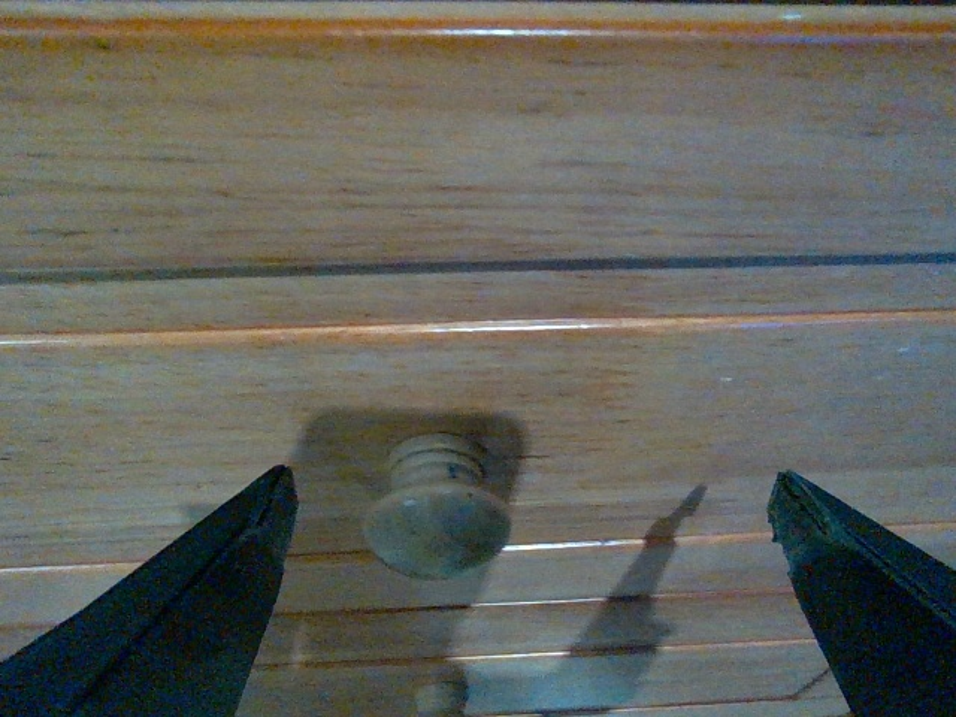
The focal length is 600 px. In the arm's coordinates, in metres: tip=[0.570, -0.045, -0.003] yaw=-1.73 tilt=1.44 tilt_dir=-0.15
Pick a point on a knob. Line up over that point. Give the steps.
Knob: at (436, 517)
Where the gripper would land: (529, 492)
Offset right in the picture ≈ -0.015 m
Offset up in the picture ≈ -0.006 m
Picture right, in the arm's axes = (cos(yaw), sin(yaw)) = (cos(-1.73), sin(-1.73)) = (-0.159, -0.987)
Picture up, in the arm's axes = (-sin(yaw), cos(yaw)) = (0.987, -0.159)
Move = offset right × picture right + offset up × picture up = -0.015 × (-0.159, -0.987) + (-0.006) × (0.987, -0.159) = (-0.004, 0.016) m
Target = tip + move = (0.570, -0.045) + (-0.004, 0.016) = (0.566, -0.029) m
Length of the move = √((-0.004)² + 0.016²) = 0.016 m
Lined up to begin with (within 0.02 m)? 0.016 < 0.02, so yes
